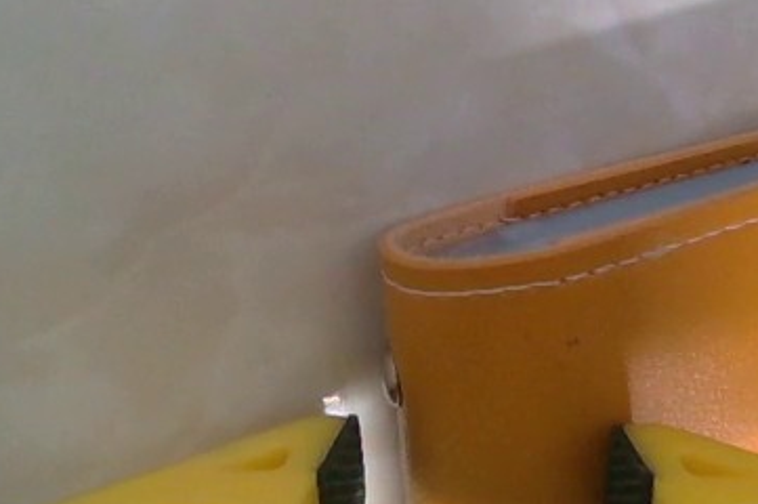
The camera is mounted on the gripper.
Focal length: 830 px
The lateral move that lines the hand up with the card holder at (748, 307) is 0.031 m right.
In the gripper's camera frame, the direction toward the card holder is up.
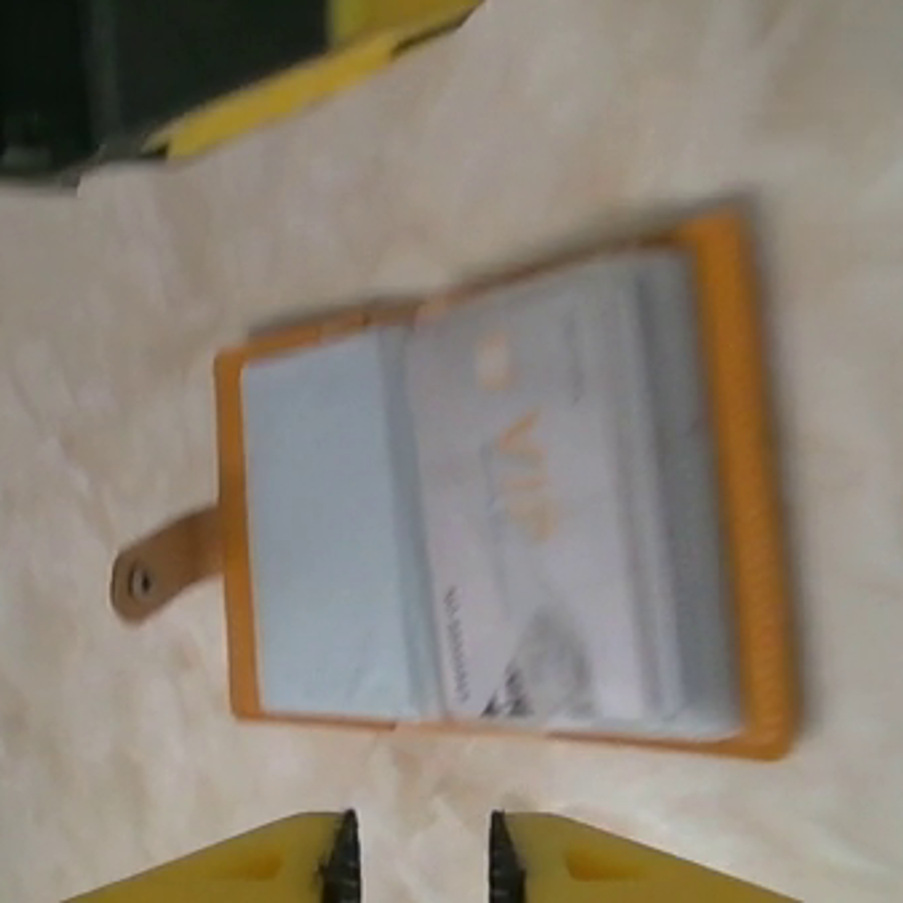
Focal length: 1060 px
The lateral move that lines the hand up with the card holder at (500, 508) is 0.017 m right.
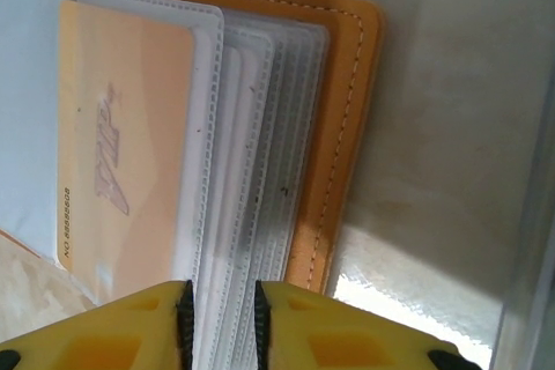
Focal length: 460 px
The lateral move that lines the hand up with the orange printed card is 0.024 m left.
